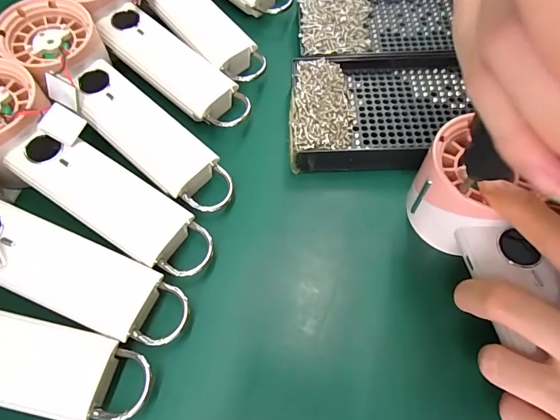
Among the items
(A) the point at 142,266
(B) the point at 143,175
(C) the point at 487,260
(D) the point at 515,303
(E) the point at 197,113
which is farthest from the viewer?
(E) the point at 197,113

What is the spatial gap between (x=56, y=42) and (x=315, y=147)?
19.3cm

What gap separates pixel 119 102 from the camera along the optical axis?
10.33 inches

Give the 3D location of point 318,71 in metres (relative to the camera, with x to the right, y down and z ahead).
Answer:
(0.028, -0.101, 0.281)

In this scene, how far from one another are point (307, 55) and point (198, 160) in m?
0.119

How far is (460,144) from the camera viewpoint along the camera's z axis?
0.217 metres

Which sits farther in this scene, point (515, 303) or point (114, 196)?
point (114, 196)

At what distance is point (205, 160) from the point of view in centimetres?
25.3

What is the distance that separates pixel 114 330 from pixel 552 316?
0.204m

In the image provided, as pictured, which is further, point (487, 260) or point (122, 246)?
point (122, 246)

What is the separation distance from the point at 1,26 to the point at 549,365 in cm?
36.3

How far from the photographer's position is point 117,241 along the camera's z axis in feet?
0.756

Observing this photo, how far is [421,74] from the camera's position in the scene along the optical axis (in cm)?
29.0

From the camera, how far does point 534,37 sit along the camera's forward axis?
0.092 metres

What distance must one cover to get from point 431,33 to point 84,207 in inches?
11.37

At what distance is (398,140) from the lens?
26.3 cm

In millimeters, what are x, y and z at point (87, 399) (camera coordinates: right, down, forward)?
(-95, 93, 194)

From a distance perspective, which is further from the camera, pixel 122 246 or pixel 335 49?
pixel 335 49

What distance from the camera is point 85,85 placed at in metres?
0.261

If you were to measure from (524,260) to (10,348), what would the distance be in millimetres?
259

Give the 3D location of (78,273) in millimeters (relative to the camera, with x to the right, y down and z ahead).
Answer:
(-114, 36, 221)

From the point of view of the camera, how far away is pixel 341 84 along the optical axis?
28.5 cm

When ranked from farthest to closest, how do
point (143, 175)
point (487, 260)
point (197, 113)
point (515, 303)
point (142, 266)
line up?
point (197, 113) > point (143, 175) > point (142, 266) > point (487, 260) > point (515, 303)
